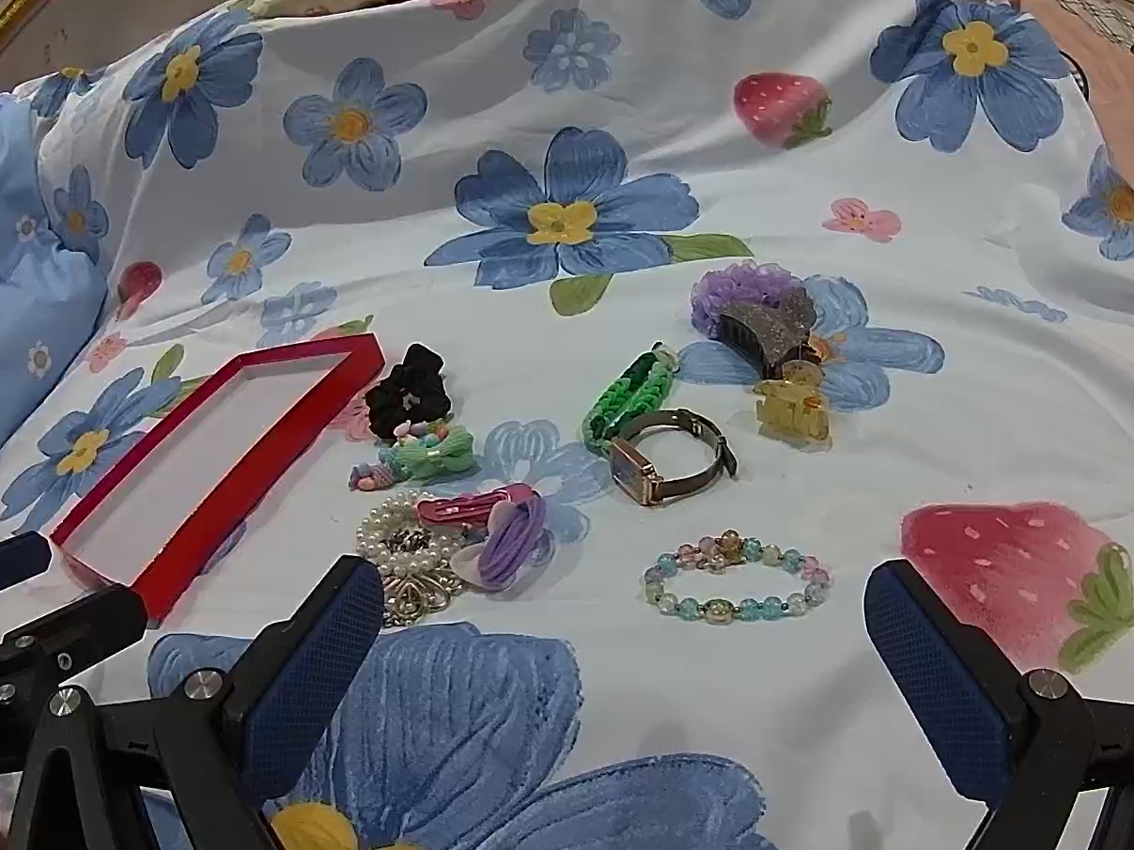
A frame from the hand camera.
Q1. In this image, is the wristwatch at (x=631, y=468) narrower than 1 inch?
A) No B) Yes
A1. A

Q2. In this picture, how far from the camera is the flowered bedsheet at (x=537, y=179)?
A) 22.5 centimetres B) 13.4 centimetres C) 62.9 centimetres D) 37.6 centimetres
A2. C

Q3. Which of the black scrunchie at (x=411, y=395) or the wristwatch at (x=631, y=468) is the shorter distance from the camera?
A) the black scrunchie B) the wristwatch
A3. B

